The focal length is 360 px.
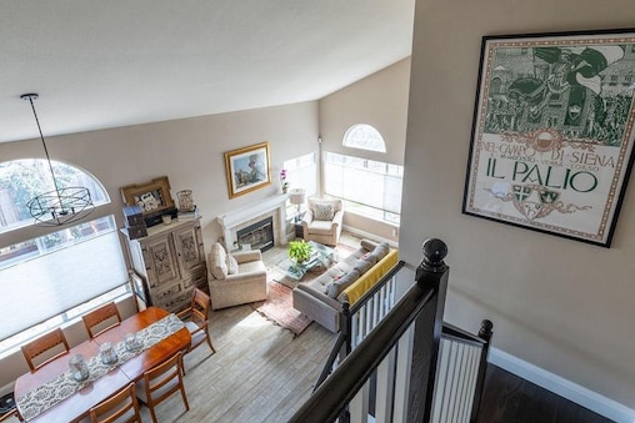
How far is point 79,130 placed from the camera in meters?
4.85

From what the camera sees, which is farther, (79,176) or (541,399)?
(79,176)

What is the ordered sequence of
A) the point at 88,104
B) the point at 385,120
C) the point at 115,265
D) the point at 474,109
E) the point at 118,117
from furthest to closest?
the point at 385,120, the point at 115,265, the point at 118,117, the point at 88,104, the point at 474,109

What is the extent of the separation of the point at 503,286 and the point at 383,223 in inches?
203

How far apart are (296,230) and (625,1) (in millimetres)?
7190

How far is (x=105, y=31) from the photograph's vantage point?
2521 mm

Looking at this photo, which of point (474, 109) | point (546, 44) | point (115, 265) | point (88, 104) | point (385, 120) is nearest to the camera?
point (546, 44)

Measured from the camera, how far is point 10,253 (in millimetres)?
4783

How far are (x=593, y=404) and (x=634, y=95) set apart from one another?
249 centimetres

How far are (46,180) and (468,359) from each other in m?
5.47

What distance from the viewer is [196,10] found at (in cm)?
261

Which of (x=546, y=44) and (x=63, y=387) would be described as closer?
(x=546, y=44)

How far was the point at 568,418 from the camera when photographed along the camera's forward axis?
2.94 m

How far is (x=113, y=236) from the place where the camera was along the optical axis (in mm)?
5634

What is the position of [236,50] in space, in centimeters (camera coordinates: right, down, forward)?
(-80, -162, 357)

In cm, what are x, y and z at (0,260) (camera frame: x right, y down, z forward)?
(-402, 61, 472)

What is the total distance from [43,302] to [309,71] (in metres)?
5.04

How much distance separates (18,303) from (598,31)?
22.5 ft

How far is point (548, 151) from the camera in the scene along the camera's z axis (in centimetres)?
256

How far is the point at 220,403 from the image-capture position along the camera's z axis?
476cm

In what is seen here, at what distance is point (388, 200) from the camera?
8.08 metres

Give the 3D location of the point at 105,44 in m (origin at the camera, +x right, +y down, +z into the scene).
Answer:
(-1.58, -1.25, 2.68)

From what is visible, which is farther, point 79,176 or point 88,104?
point 79,176
